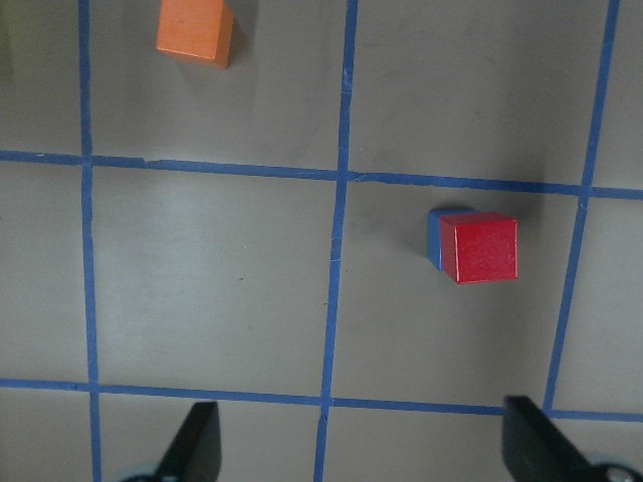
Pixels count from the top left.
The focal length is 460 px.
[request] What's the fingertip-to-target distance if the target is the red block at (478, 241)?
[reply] approximately 24.0cm
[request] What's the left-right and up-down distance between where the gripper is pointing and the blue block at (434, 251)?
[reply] right: 9.0cm / up: 2.3cm
